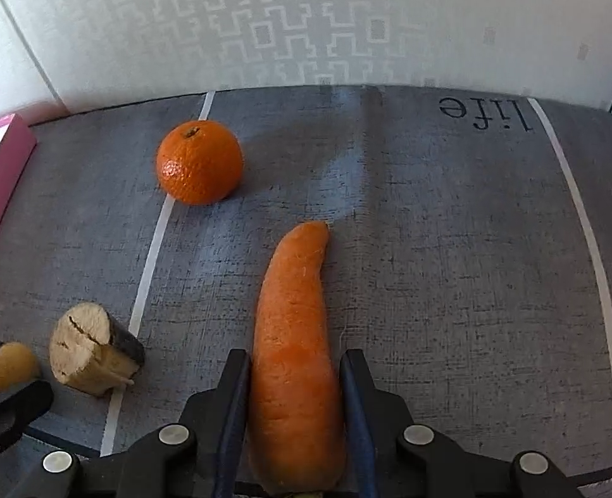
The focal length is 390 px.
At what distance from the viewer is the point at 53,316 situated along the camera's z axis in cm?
15.3

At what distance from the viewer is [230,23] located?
0.608 ft

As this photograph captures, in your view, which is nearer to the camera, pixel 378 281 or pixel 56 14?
pixel 378 281

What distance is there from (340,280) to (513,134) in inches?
4.95

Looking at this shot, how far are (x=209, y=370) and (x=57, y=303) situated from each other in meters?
0.088

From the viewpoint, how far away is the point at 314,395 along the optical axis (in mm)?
100

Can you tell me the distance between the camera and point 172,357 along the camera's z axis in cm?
13.7

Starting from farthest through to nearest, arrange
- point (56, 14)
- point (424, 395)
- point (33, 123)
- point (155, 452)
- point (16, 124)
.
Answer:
point (33, 123), point (16, 124), point (56, 14), point (424, 395), point (155, 452)

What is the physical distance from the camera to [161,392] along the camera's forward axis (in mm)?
130

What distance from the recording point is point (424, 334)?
0.427 feet

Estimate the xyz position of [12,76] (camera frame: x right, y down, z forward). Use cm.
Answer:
(-21.6, -13.0, 20.8)

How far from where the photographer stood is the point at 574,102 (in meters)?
0.193

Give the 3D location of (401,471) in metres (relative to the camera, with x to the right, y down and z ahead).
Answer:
(0.020, 0.045, 0.069)

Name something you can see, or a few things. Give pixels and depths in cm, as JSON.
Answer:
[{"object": "long orange carrot", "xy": [297, 372], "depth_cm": 10.3}]

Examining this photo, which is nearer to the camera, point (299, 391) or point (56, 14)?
point (299, 391)

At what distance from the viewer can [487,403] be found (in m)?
0.114

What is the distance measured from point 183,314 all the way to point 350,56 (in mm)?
161

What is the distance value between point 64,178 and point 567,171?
28.2 cm
